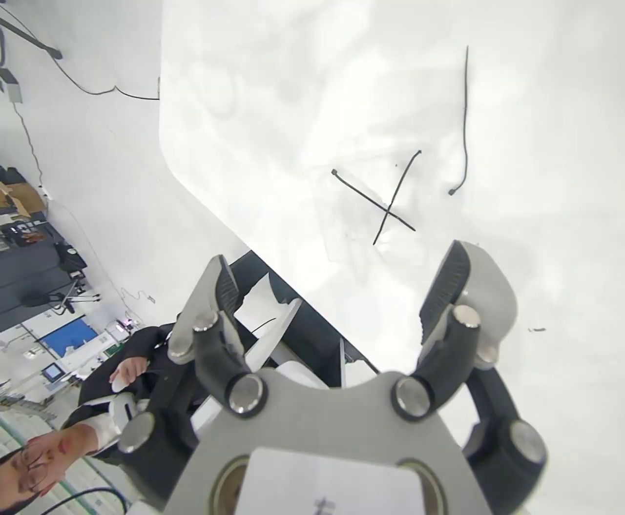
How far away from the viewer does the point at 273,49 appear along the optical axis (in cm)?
18.8

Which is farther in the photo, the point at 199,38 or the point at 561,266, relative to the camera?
the point at 199,38

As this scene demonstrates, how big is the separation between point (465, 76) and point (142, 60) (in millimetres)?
1640

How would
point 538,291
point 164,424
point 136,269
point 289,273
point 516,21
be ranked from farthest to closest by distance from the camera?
point 136,269
point 289,273
point 538,291
point 516,21
point 164,424

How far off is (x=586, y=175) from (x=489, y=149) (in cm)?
5.7

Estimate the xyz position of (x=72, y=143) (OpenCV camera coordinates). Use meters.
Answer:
(-2.130, -0.807, 1.791)

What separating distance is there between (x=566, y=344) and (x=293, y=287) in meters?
0.29

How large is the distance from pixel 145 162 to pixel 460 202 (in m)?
1.96

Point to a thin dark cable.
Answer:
(140, 98)

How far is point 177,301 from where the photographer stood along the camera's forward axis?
2271mm

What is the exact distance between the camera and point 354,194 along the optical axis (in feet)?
0.70

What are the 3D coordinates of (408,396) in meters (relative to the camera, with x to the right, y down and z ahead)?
(0.020, 0.039, 0.055)

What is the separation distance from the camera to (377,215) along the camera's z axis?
0.700 feet

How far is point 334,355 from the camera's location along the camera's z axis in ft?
2.06

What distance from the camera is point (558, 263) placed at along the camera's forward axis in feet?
0.54

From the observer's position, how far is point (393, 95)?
0.540 feet

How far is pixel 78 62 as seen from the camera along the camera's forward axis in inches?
52.49

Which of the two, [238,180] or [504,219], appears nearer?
[504,219]
